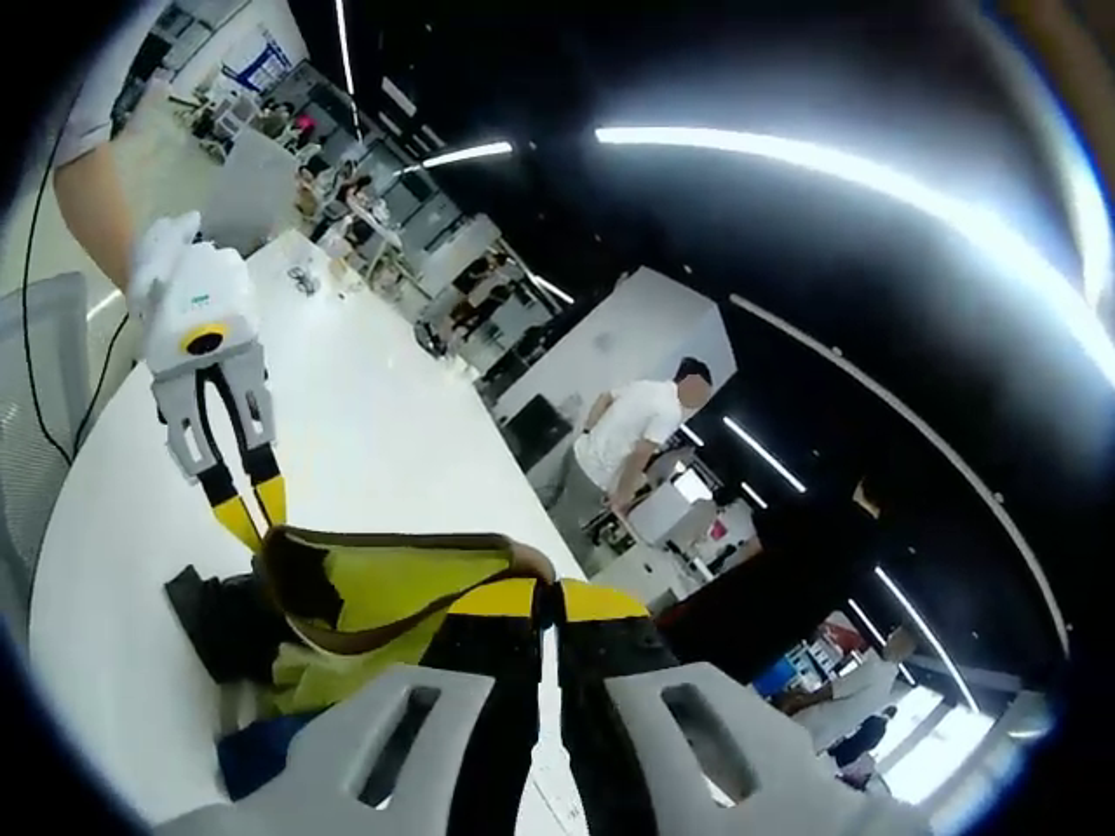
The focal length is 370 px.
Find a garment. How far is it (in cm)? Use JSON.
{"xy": [769, 601], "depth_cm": 94.0}
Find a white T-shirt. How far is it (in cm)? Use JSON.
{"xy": [645, 410], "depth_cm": 202.8}
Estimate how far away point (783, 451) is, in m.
3.950
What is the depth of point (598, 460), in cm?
211.6
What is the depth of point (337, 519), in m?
0.454
